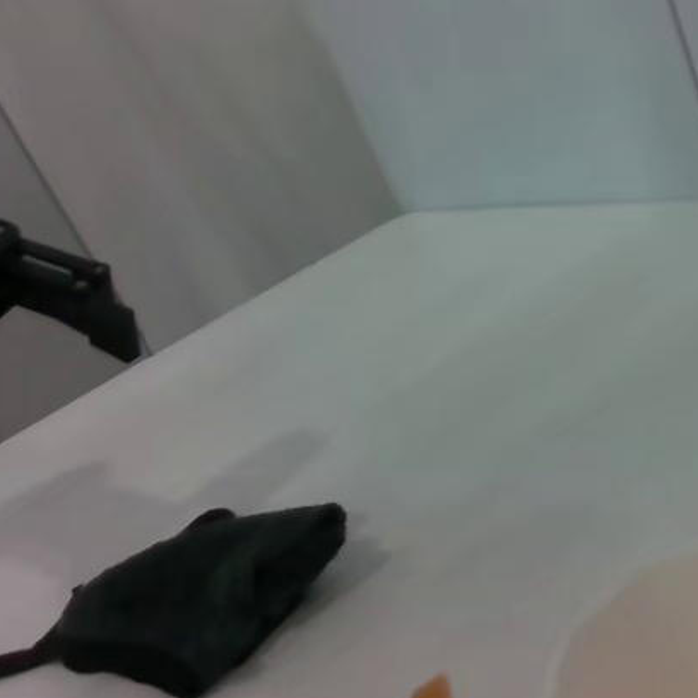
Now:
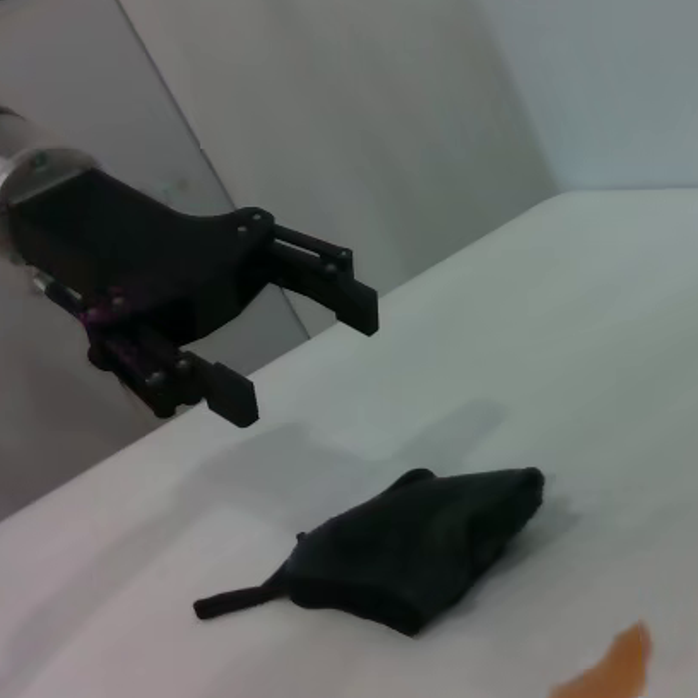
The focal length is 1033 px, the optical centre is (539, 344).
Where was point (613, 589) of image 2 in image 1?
[414, 637]
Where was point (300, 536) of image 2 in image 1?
[76, 589]
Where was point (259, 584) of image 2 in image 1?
[30, 646]
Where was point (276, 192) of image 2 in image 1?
[116, 216]
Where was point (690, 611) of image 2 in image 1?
[493, 659]
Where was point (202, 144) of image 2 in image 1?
[36, 166]
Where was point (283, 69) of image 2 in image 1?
[119, 86]
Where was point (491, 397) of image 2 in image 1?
[310, 428]
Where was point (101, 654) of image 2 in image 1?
out of view
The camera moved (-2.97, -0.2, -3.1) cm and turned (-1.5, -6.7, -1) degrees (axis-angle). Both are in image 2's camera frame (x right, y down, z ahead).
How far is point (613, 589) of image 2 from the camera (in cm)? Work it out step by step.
In image 1: (414, 637)
Lens distortion: small
Corrected for the turn = (414, 637) rotated by (1.5, 6.7, 1) degrees = (531, 605)
Parallax in x = 531 - 613 = -82 px
Pixels from centre = 531 - 539 = -8 px
Depth = (focal length * move right - pixels from centre * move ahead) / parallax = (1033 * (-2.97) - (-8) * (-3.1)) / (-82) = (-3068.01 - 24.8) / (-82) = -3092.81 / (-82) = 37.7 cm
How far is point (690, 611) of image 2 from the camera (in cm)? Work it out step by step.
In image 1: (493, 659)
Lens distortion: small
Corrected for the turn = (493, 659) rotated by (1.5, 6.7, 1) degrees = (609, 630)
Parallax in x = 609 - 690 = -81 px
Pixels from centre = 609 - 539 = 70 px
Depth = (focal length * move right - pixels from centre * move ahead) / parallax = (1033 * (-2.97) - 70 * (-3.1)) / (-81) = (-3068.01 - (-217)) / (-81) = -2851.01 / (-81) = 35.2 cm
